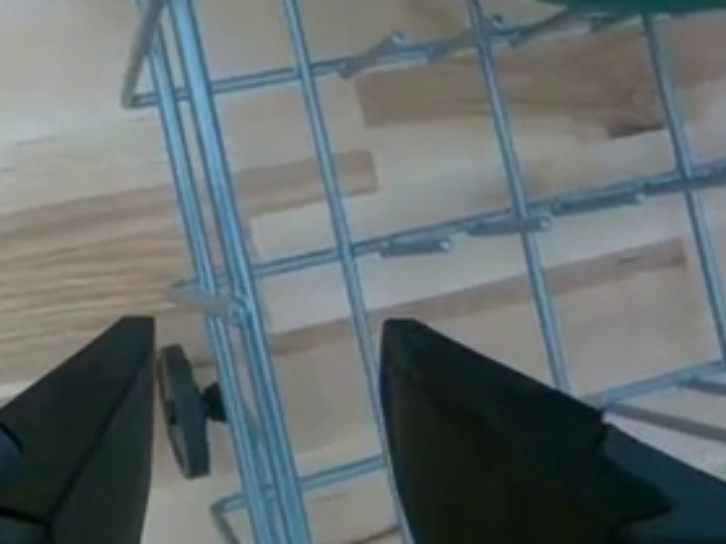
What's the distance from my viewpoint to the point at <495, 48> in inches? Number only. 13.3
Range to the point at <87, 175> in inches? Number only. 11.1
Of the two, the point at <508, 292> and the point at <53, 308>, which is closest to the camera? point at <53, 308>
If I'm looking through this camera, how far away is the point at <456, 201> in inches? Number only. 13.1
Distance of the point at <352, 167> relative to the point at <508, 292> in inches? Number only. 3.0
